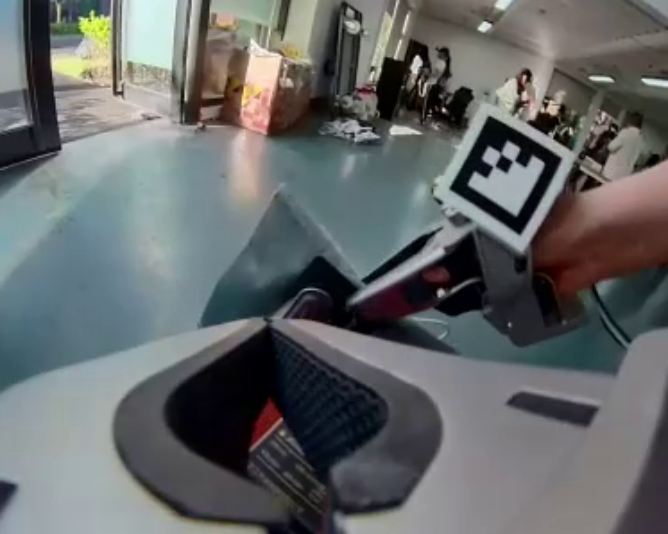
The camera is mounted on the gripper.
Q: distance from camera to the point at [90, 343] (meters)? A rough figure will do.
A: 0.44 meters
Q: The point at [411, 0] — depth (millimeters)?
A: 4452 millimeters
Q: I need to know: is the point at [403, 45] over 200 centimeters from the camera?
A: yes
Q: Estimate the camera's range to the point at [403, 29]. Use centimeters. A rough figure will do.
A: 530 centimeters
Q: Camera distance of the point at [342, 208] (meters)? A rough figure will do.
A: 1.17 meters
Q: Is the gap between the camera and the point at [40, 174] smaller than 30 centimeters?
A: no
